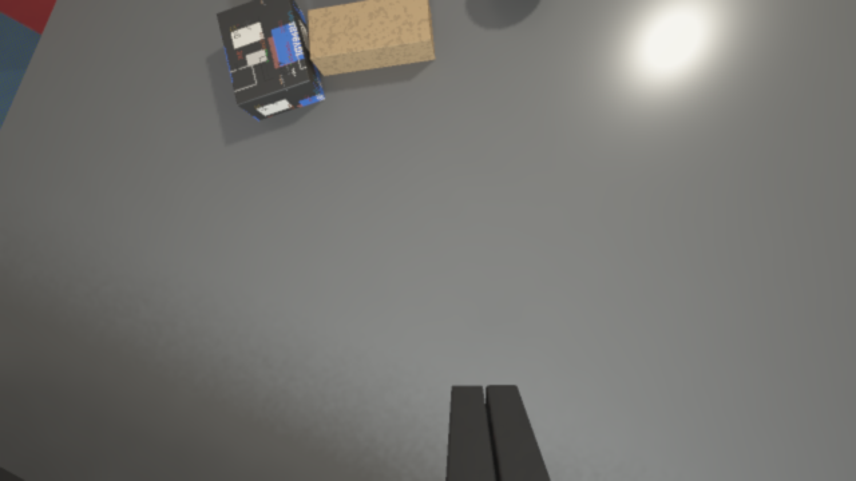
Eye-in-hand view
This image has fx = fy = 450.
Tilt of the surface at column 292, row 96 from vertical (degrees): 0 degrees
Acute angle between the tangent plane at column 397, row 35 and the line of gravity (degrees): 90 degrees
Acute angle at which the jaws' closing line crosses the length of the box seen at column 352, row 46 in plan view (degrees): 4 degrees
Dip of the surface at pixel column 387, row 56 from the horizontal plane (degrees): 90 degrees
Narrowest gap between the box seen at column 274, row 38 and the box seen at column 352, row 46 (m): 0.005 m
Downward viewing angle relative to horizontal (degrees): 81 degrees
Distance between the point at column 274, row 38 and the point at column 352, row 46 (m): 0.077 m
